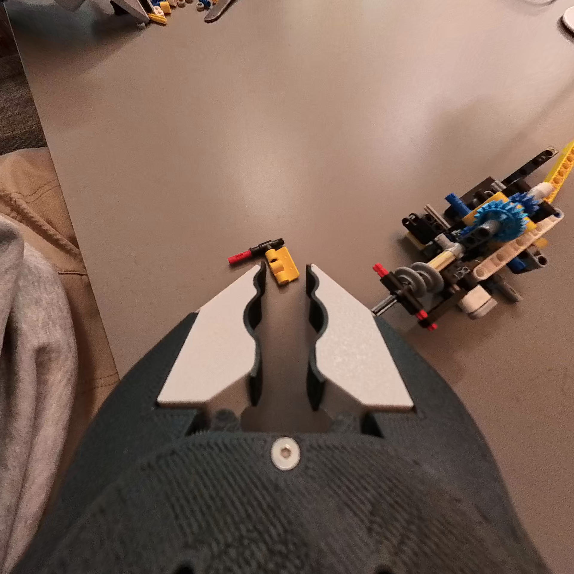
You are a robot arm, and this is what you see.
Please give distance of the surface at [22, 295] from the surface at [483, 449]. Tell me briefly.
=> It comes to 8.9 inches.
Is the surface at [483, 449] less than 4 inches out from the lens? (Y/N)
=> Y.
Which of the surface at [296, 257] and the surface at [131, 527] is at the greater distance from the camera? Tell me briefly.
=> The farther one is the surface at [296, 257].
